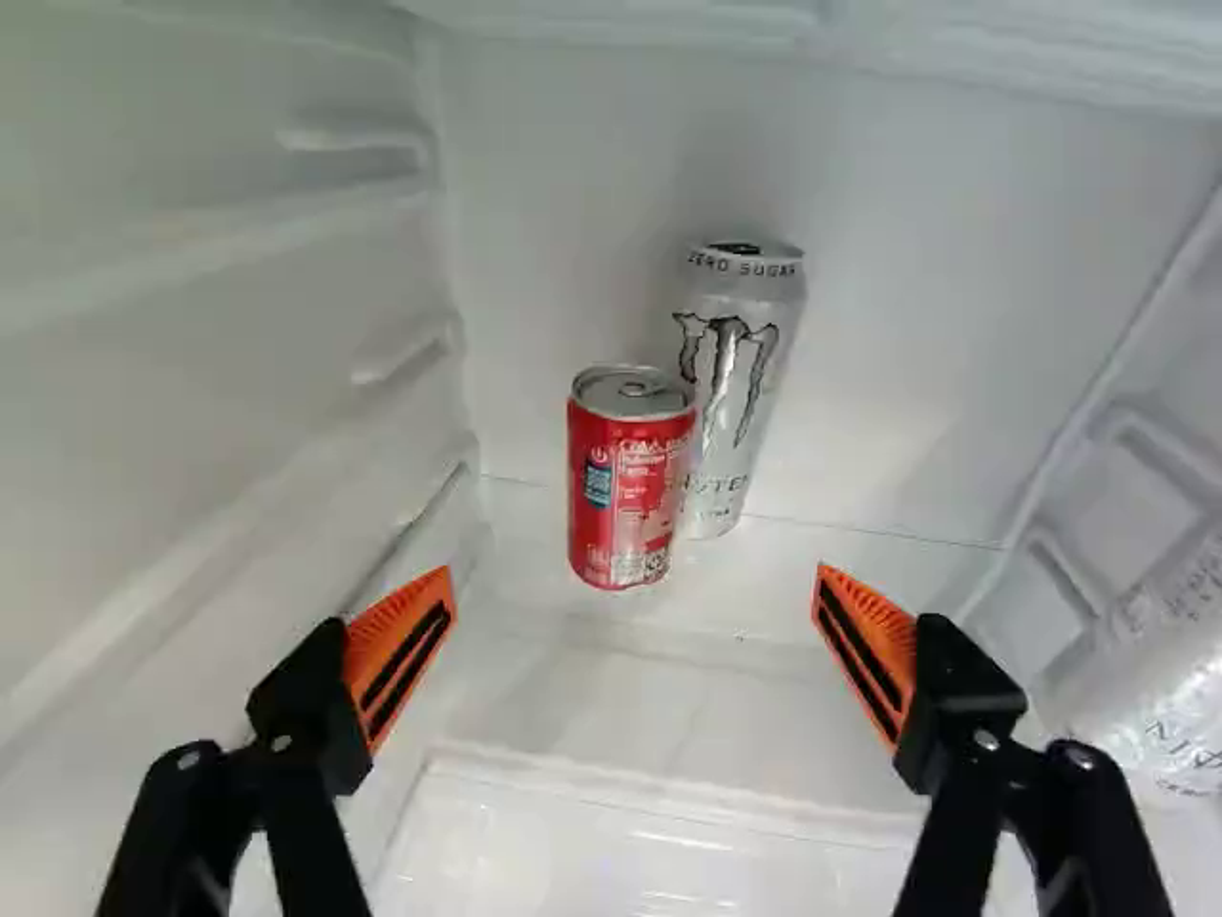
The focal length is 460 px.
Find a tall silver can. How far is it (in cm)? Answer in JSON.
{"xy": [736, 314], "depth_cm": 18.5}
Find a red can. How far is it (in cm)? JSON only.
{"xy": [631, 411], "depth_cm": 18.0}
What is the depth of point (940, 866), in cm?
8.0
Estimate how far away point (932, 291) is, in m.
0.23
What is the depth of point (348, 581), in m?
0.21
